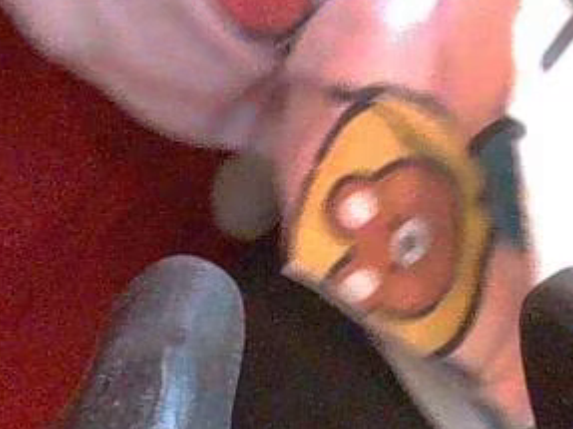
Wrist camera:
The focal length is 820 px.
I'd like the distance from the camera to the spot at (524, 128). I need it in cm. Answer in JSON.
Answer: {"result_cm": 20.0}
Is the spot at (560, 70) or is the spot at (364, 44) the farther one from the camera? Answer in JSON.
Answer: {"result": "spot at (364, 44)"}
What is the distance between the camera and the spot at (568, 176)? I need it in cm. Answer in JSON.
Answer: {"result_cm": 19.7}
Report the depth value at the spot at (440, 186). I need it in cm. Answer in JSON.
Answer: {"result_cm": 23.0}
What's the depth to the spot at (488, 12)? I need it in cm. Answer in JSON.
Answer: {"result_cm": 21.7}
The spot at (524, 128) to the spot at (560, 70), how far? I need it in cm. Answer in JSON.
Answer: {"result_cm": 1.8}
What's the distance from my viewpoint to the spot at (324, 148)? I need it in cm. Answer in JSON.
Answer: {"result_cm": 23.8}
